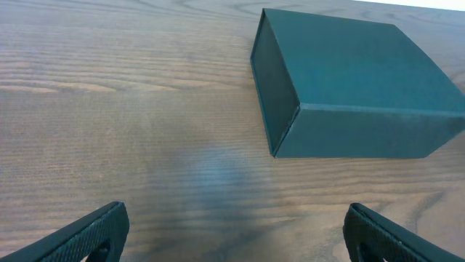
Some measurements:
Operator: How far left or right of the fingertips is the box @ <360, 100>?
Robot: 116 mm to the right
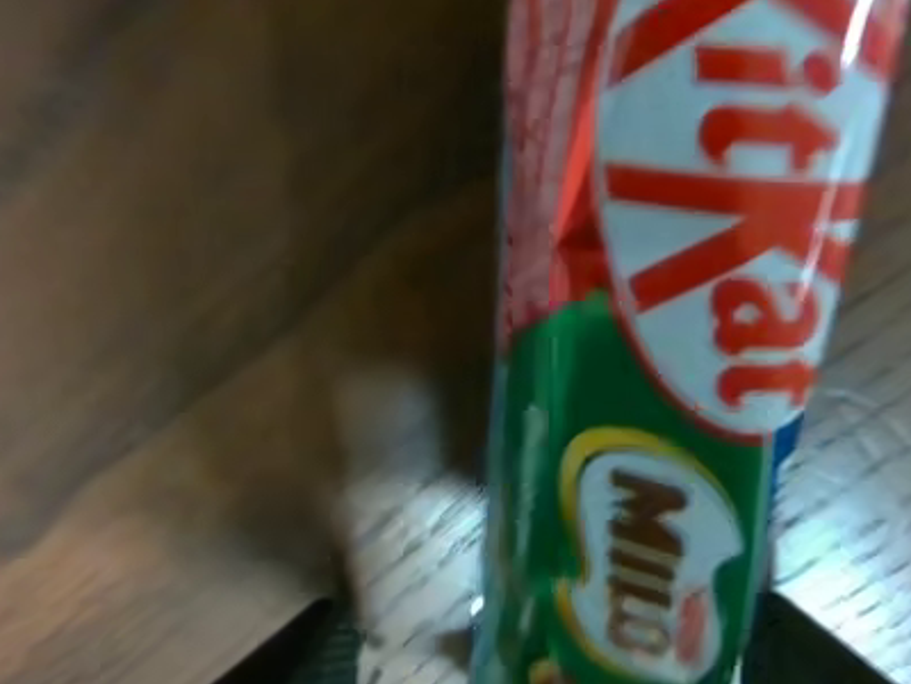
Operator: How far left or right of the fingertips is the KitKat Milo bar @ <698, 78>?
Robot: 10 mm to the right
